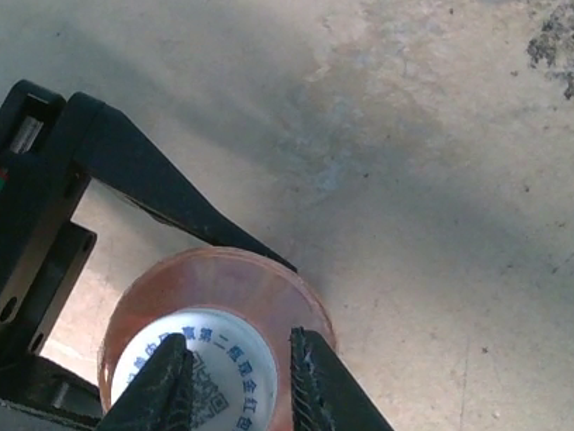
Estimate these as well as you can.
**Question:** The white cap at (224, 388), left or right of the fingertips, and how much?
**Answer:** Left 0.3 centimeters

**Question:** The white cap at (224, 388): how far above or below the gripper axis, as the wrist camera sees it?
**Answer:** Down 0.8 centimeters

